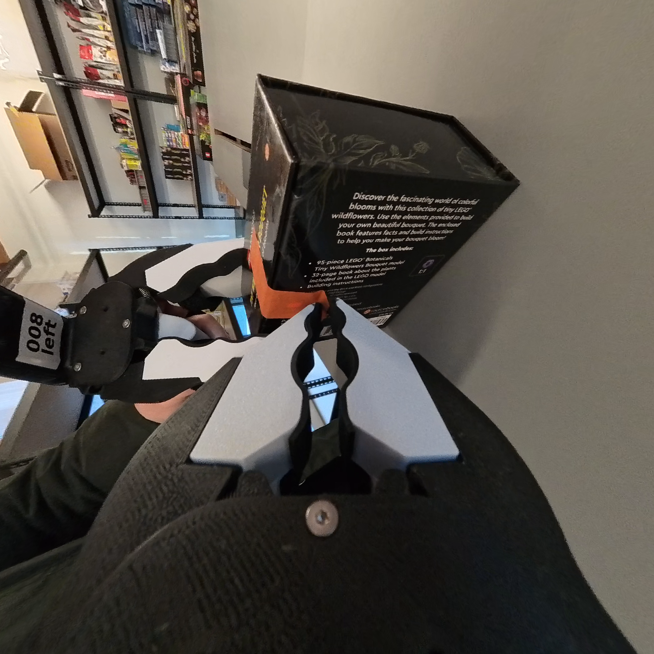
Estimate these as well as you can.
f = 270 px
depth from camera for the cardboard carton @ (39, 138)
[A] 2664 millimeters
[B] 1419 millimeters
Answer:
A
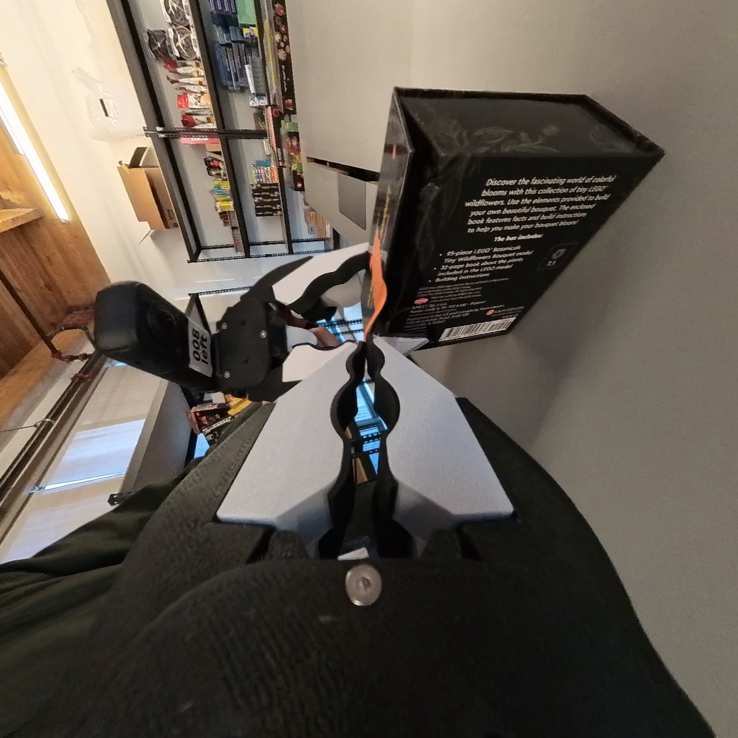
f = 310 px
depth from camera for pixel (513, 411)
[A] 261 millimeters
[B] 487 millimeters
Answer:
A
